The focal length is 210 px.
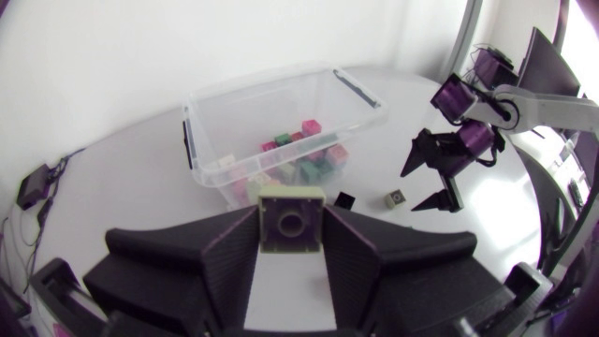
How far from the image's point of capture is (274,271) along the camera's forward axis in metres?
0.30

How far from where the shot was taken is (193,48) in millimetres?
480

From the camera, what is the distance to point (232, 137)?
1.323ft

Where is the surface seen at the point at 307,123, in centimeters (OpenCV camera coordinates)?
(3.7, -6.5, 46.0)

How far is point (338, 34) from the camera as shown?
638mm

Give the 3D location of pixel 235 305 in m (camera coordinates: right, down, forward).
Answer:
(-0.020, 0.056, 0.061)

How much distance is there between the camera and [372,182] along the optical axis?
1.358 ft

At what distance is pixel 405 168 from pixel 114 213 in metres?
0.62

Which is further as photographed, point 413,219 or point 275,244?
point 413,219

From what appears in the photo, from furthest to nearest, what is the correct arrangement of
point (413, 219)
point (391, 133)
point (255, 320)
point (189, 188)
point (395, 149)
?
point (391, 133)
point (395, 149)
point (189, 188)
point (413, 219)
point (255, 320)

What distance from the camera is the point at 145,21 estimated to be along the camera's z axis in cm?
35.7

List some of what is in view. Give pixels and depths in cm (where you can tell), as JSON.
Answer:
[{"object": "clear container", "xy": [282, 82]}, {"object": "pale olive brick", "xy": [292, 217], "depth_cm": 9.9}]

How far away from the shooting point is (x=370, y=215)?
365 millimetres

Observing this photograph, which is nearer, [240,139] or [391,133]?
[240,139]

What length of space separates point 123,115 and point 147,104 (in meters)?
0.09

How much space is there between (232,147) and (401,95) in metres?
0.57

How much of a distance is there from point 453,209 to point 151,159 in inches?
24.75

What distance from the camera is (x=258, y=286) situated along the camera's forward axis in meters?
0.28
